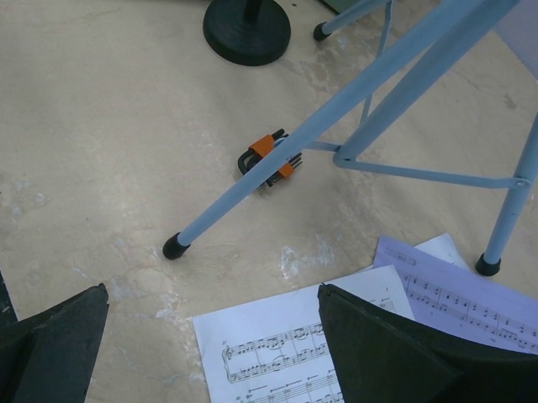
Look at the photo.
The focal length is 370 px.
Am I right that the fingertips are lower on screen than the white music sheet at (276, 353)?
no

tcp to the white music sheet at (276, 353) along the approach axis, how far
7.0 cm

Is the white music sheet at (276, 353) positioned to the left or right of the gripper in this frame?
right

